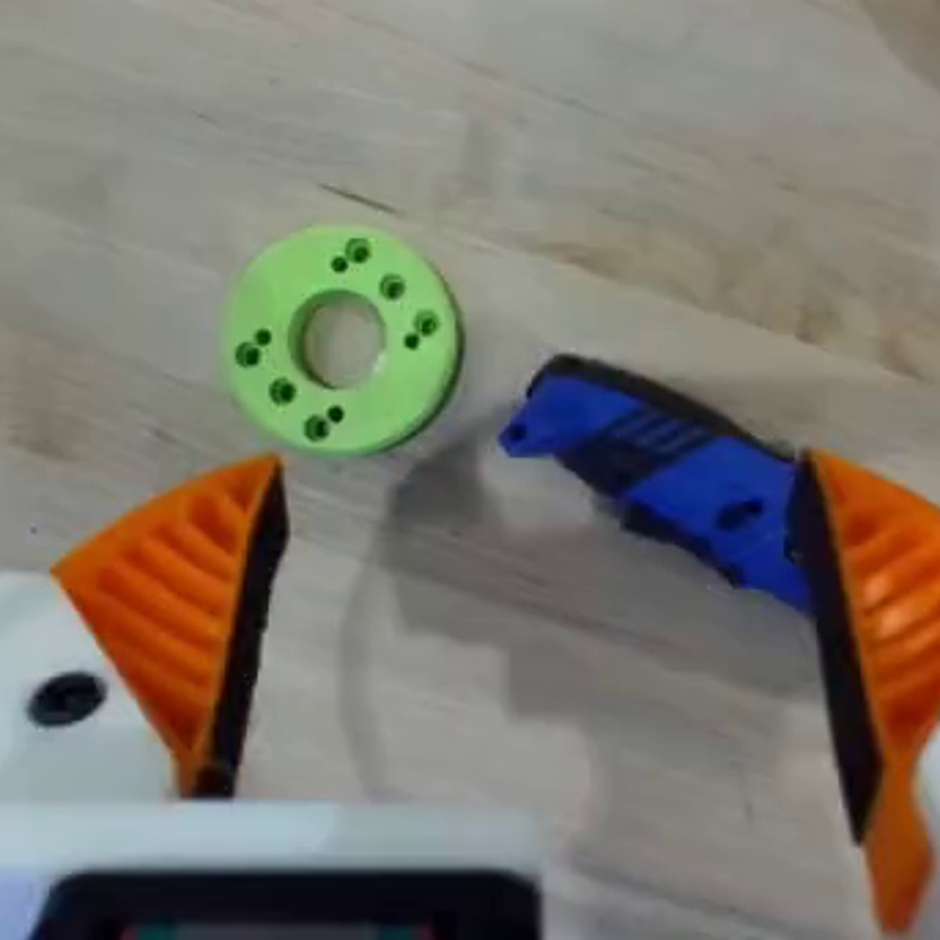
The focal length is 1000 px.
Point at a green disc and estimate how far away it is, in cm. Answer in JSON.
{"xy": [330, 264], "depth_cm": 38.1}
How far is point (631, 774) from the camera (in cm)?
39.7
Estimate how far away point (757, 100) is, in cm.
40.4
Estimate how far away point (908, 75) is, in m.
0.40
